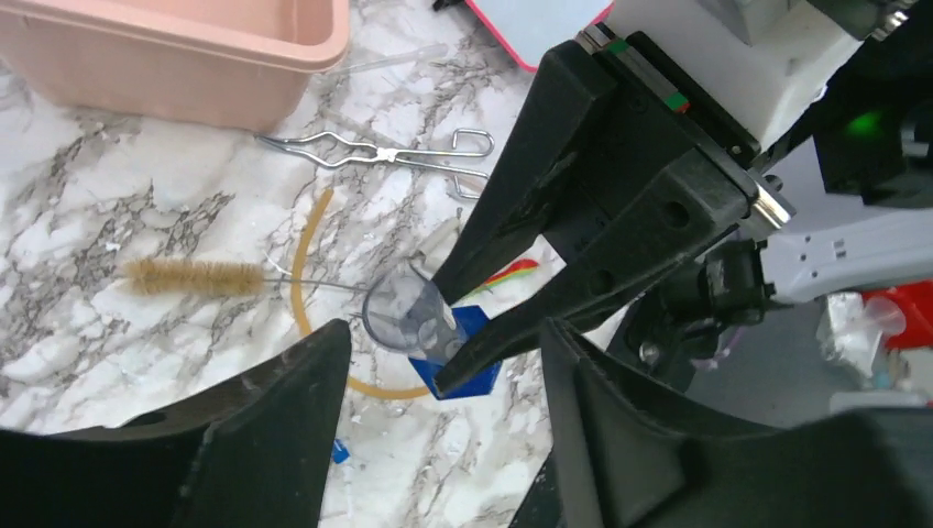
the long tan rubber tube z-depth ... 0.407 m
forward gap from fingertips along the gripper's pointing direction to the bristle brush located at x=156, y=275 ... 0.129 m
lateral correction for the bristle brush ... Left
